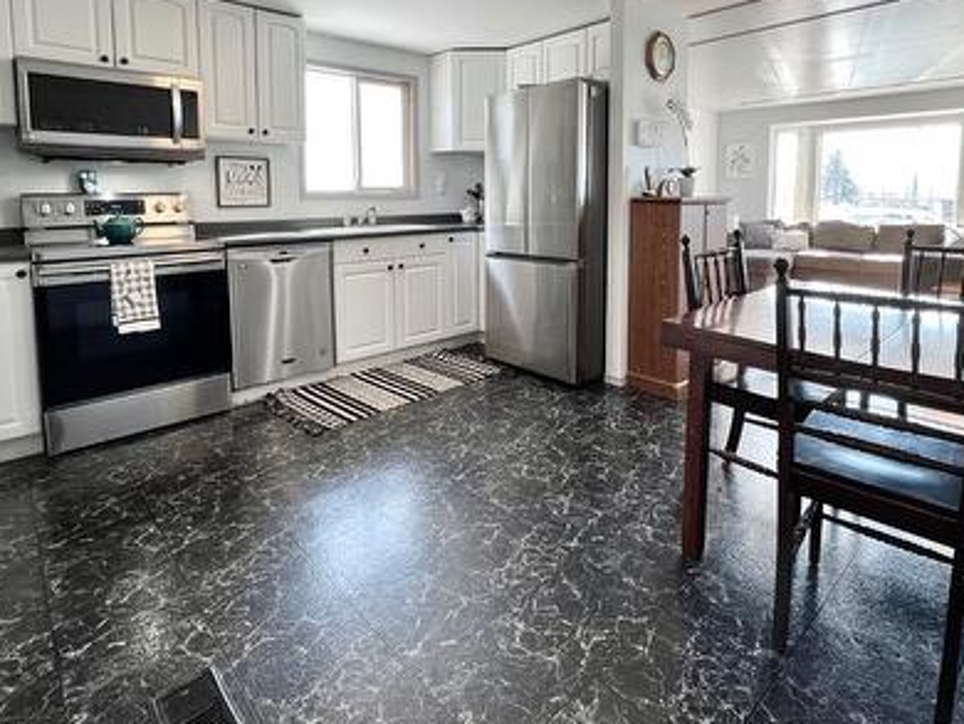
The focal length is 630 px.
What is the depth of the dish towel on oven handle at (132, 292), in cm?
300.8
